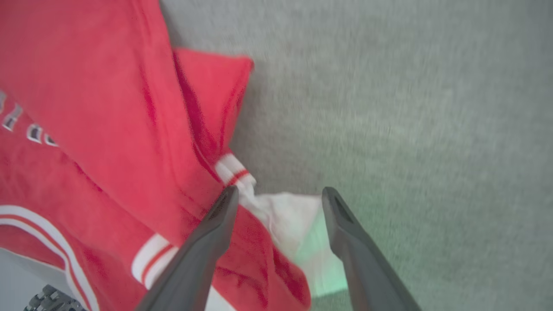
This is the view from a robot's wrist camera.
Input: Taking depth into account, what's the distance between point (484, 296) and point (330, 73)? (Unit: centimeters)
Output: 14.2 cm
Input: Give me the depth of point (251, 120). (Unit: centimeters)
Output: 12.7 cm
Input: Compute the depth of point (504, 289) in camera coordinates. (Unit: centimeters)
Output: 10.3 cm
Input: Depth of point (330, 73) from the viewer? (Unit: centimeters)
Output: 11.9 cm
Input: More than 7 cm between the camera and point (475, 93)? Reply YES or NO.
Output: YES
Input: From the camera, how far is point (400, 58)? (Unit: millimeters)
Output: 113 mm
